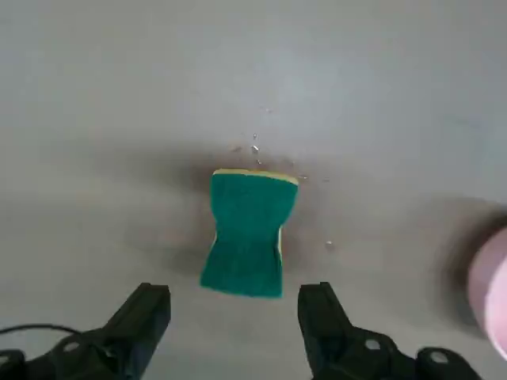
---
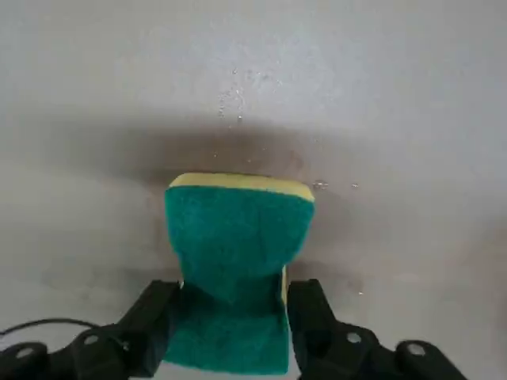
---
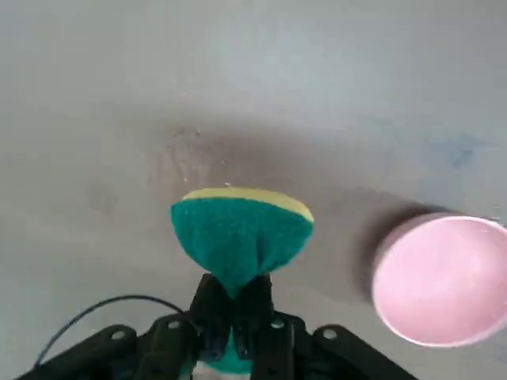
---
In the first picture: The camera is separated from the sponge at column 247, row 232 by 0.241 m.
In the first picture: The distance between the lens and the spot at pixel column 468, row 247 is 0.276 m.
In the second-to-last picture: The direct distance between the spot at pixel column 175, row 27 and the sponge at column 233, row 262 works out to 0.115 m.
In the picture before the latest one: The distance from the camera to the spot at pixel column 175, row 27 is 0.147 m.
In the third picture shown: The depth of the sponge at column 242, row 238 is 0.135 m.
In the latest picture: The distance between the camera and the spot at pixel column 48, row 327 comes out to 0.384 m.
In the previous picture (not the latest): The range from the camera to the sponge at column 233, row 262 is 0.139 m.
